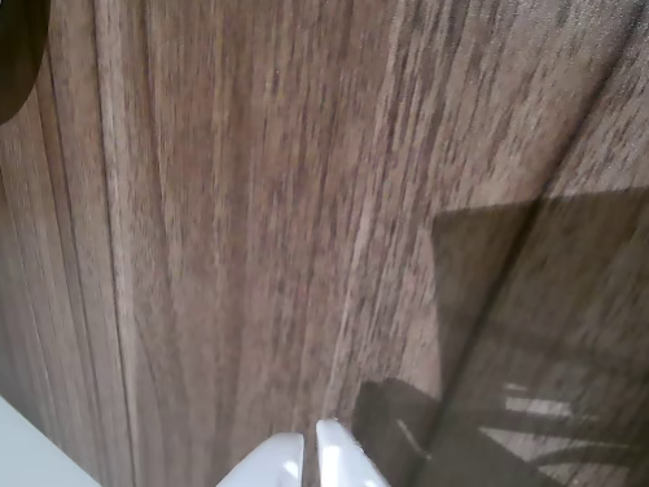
1. I want to know how far point [548, 464] is from the camera.
[1] 6.5 cm
[2] 3.7 cm
[3] 20.2 cm
[4] 11.4 cm
[4] 11.4 cm
2. Which of point [551, 482] and point [178, 110] is at the greater distance from the camera?
[1] point [178, 110]
[2] point [551, 482]
[1] point [178, 110]
3. How far is point [397, 461] from point [249, 355]?
[1] 2.8 cm
[2] 1.4 cm
[3] 5.9 cm
[4] 12.2 cm
[3] 5.9 cm
4. When you look at this picture and think about how far things are from the camera, which would you say is nearer, point [397, 461] or point [587, 323]?
[1] point [587, 323]
[2] point [397, 461]
[1] point [587, 323]
5. Judging from the image, how far is point [551, 482] from point [548, 464] in centimeters?
0.5 cm
6. In terms of depth, which comes first from the camera: point [249, 355] or point [184, 430]?
[1] point [249, 355]
[2] point [184, 430]
[1] point [249, 355]
